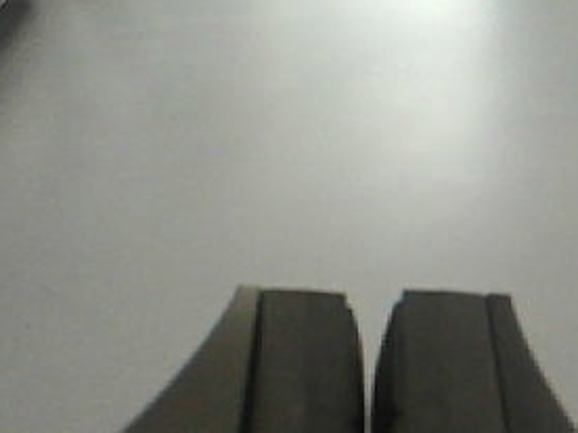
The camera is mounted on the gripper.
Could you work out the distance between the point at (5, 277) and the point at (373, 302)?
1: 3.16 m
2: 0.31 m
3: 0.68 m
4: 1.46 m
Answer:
3
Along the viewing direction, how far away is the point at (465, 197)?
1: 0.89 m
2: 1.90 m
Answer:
2
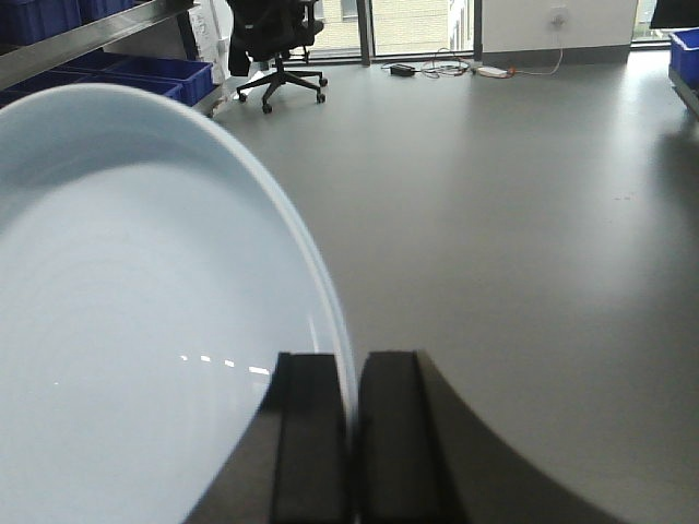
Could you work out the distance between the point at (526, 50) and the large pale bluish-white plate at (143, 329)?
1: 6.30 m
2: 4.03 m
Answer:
2
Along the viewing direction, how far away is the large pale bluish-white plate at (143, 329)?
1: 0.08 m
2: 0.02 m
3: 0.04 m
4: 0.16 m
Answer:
4
